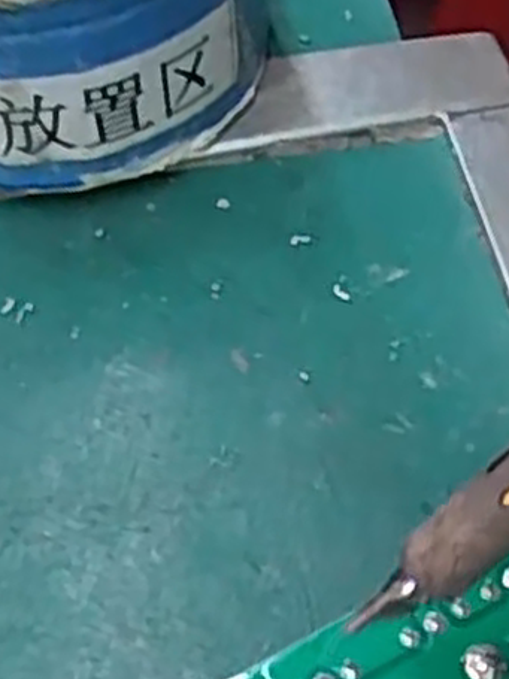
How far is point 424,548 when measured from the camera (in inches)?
6.25

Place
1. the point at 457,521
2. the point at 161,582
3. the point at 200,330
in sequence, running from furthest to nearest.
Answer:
the point at 200,330, the point at 161,582, the point at 457,521

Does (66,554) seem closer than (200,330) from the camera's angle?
Yes

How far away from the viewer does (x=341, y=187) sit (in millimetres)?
308

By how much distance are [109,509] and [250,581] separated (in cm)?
3.8

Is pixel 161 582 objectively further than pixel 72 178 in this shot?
No

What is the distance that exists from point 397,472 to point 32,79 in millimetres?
128

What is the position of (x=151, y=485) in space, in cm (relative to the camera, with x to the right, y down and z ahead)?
(-2.5, 3.5, 25.9)

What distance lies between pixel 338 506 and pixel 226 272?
74mm

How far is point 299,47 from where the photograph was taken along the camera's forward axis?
33.4 centimetres

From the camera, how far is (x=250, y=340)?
281mm

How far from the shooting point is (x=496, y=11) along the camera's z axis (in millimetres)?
1153

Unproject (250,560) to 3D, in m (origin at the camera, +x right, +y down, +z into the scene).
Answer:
(-0.001, 0.051, 0.249)

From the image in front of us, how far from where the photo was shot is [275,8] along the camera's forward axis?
34.0 cm

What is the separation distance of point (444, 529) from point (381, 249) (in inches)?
5.86

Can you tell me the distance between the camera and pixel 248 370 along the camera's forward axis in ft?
0.909

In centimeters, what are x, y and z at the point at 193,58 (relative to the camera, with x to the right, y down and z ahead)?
(-1.5, -7.0, 28.3)

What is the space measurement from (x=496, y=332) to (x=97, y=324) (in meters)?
0.103

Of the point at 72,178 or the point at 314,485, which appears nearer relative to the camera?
the point at 314,485

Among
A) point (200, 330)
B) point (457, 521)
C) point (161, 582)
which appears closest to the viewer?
point (457, 521)

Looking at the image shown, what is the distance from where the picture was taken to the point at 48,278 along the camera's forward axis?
29.3 centimetres

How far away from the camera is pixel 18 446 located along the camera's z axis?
266 millimetres

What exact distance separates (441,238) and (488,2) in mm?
930
